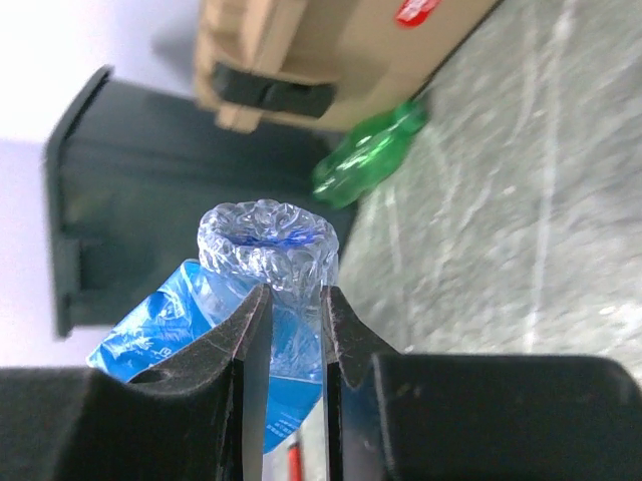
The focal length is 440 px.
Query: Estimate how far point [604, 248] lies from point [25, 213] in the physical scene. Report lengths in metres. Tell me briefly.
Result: Roughly 0.936 m in a straight line.
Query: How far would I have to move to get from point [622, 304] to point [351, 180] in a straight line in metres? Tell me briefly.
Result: ~0.308 m
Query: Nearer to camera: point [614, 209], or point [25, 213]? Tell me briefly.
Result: It's point [614, 209].
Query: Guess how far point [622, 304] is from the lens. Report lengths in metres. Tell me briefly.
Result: It's about 0.225 m away.
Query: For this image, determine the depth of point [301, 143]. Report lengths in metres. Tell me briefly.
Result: I'd estimate 0.629 m.
